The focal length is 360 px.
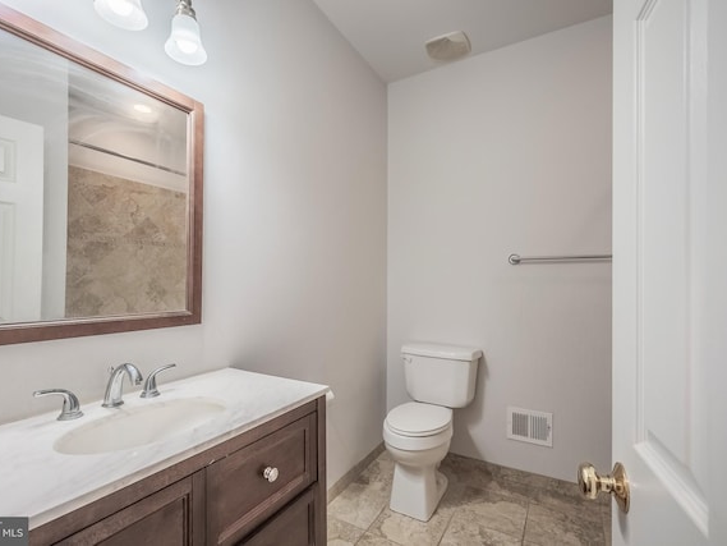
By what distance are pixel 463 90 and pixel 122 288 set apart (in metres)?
2.26

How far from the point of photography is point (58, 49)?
0.91 metres

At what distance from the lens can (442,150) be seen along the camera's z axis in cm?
244

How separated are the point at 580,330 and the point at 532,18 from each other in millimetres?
1722

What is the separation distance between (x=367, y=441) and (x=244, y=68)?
84.9 inches

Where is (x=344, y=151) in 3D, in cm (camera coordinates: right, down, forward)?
(-12, -71, 214)

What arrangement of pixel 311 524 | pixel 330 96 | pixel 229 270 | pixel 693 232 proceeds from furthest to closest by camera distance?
pixel 330 96 → pixel 229 270 → pixel 311 524 → pixel 693 232

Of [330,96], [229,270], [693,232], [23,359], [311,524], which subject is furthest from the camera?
[330,96]

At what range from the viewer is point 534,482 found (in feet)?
6.95

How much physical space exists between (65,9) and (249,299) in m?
1.03

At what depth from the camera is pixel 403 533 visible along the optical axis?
169cm

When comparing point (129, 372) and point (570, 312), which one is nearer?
point (129, 372)

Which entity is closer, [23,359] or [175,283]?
[23,359]

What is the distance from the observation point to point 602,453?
2012mm

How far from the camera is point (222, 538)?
786 mm

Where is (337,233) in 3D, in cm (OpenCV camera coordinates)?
(-15, -23, 206)

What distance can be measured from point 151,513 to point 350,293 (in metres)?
1.60

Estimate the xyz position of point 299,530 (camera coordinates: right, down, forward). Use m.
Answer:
(-0.18, 0.72, 1.01)

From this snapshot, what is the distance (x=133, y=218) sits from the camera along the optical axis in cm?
109

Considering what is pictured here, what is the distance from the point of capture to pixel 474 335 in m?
2.32

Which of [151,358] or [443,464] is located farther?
[443,464]

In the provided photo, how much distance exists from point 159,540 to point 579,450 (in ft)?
7.09

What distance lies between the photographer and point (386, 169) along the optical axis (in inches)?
103
